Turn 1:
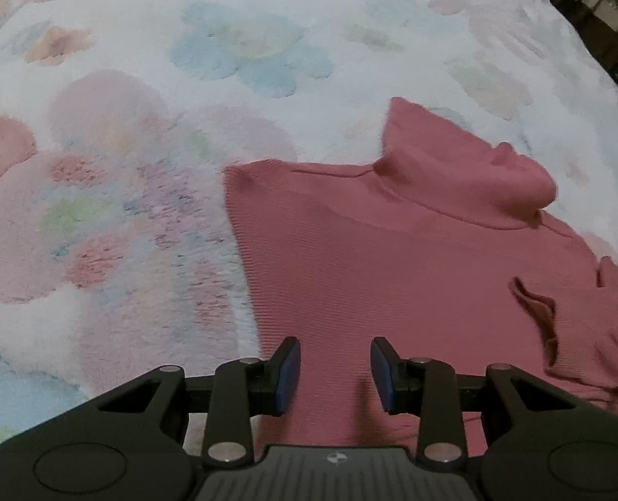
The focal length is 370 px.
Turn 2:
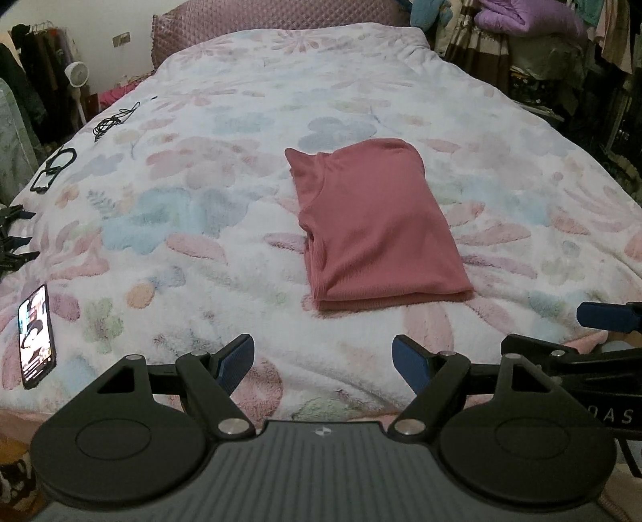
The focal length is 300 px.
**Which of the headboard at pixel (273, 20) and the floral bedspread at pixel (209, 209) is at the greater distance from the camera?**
the headboard

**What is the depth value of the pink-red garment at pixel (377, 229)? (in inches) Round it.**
about 12 in

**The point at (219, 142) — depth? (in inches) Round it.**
about 21 in

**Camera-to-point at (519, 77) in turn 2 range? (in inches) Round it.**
about 49 in

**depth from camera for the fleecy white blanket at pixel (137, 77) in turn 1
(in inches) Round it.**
about 9 in

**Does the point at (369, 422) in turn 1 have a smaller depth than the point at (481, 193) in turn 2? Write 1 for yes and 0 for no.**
1

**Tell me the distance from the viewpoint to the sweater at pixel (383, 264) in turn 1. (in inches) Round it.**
about 9 in

